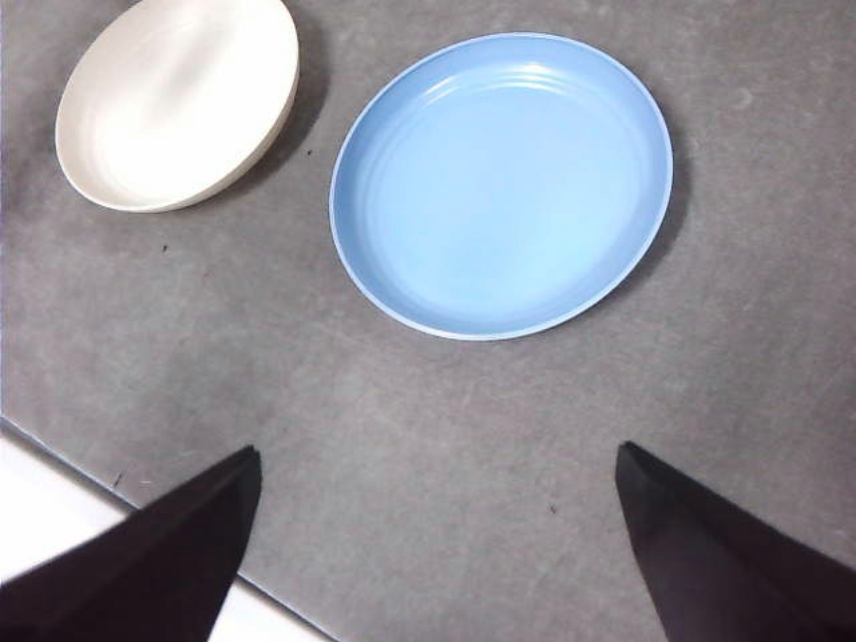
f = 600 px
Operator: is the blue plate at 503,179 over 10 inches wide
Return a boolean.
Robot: False
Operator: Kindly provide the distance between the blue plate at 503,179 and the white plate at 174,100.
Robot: 10.6 inches.
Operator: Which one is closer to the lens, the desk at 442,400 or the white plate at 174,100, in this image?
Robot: The desk.
